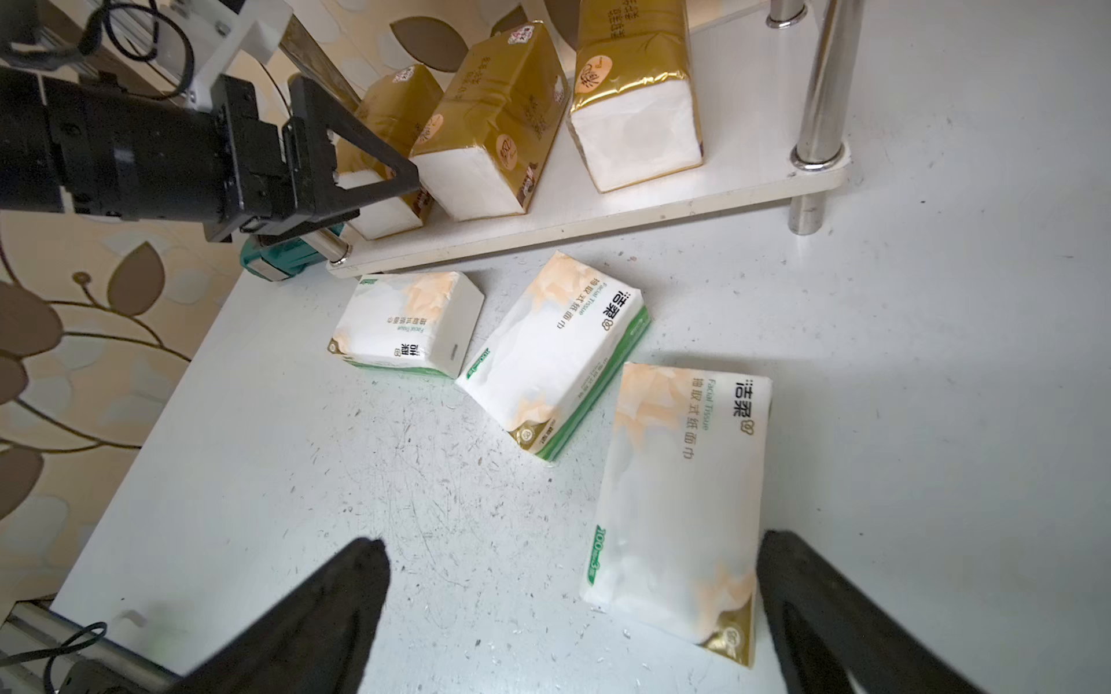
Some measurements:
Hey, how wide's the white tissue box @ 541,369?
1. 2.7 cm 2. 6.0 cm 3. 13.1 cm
3.
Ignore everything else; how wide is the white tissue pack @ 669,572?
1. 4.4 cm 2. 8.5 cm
2.
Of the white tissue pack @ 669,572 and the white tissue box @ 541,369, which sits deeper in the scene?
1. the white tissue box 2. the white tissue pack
1.
